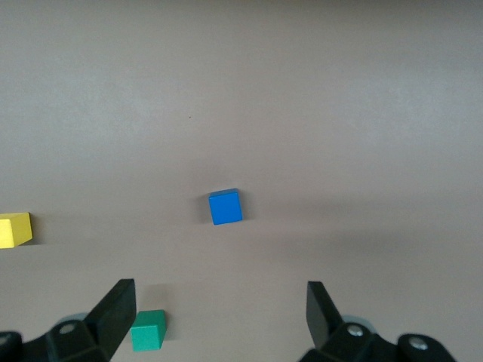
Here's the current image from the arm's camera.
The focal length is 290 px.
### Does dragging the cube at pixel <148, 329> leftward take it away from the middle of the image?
yes

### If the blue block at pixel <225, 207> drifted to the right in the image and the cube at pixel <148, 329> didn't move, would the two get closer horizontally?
no

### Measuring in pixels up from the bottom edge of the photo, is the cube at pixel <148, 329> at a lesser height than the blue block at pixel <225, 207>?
yes

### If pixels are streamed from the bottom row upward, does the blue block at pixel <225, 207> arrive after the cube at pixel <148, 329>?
yes

